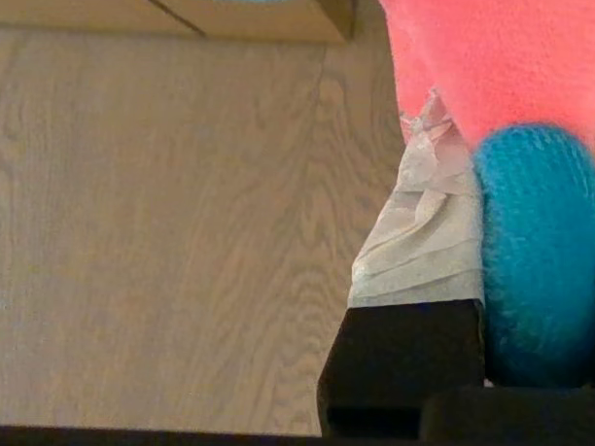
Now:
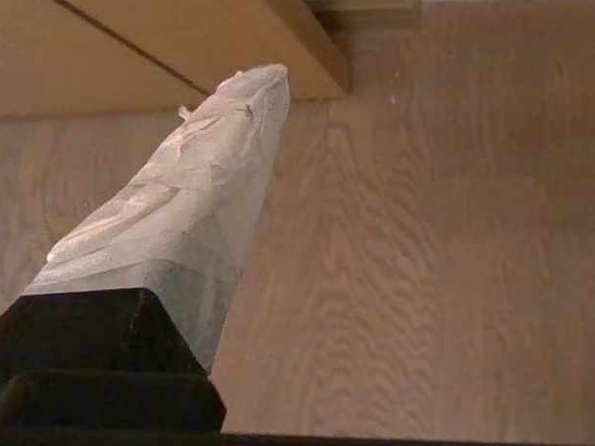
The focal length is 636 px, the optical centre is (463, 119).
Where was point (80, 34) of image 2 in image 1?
out of view
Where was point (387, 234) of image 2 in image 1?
[376, 206]
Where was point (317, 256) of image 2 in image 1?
[295, 220]
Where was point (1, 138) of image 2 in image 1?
out of view
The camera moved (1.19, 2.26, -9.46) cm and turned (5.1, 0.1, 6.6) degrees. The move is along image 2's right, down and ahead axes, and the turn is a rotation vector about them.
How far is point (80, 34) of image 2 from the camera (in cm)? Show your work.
Match in image 1: out of view, so can't triangulate
Depth by eye: about 54.8 cm
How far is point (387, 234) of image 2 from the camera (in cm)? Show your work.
Match in image 1: (376, 206)
Lens distortion: small
Without the rotation = (376, 206) rotated by (-5.1, -0.1, -6.6) degrees = (387, 274)
Parallax in y = 274 - 234 = 40 px
Pixels from centre = 274 - 119 = 155 px
Depth = (focal length * move down - pixels from centre * move ahead) / parallax = (636 * 2.26 - 155 * (-9.46)) / 40 = (1437.36 - (-1466.3)) / 40 = 2903.66 / 40 = 72.6 cm
